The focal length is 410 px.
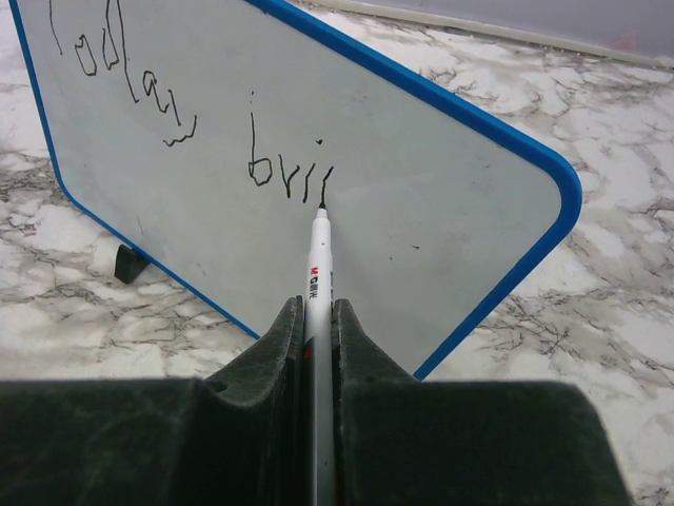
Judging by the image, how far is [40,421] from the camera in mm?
33

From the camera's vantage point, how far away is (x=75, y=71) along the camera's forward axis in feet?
0.748

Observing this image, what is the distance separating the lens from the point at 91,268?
0.319m

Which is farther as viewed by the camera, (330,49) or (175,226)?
(175,226)

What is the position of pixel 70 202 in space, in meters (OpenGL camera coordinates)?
(-0.226, 0.045, -0.342)

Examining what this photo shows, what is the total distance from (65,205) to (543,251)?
1.181 ft

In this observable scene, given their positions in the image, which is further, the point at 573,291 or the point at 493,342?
the point at 573,291

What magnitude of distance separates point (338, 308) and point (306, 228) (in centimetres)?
7.7

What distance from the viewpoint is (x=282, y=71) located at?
0.531 feet

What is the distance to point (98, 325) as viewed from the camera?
0.300 meters

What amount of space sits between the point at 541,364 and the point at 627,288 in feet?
0.406

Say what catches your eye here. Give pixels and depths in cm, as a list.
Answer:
- slim white marker (318, 274): 15.1 cm

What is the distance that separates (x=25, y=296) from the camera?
302 mm

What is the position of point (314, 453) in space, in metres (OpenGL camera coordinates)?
(-0.006, -0.045, -0.094)

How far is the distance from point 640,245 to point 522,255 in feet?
1.096

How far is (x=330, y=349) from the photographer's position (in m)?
0.119

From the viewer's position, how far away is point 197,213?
24.5 centimetres
